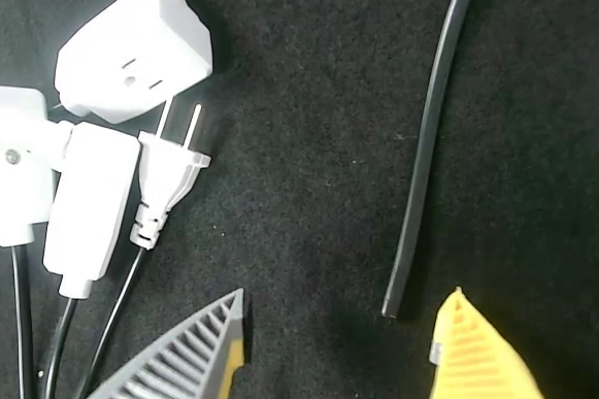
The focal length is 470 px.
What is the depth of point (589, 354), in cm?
11.8
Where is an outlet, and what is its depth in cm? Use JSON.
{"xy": [133, 52], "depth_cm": 15.3}
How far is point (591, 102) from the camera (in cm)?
12.3
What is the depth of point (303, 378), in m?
0.146
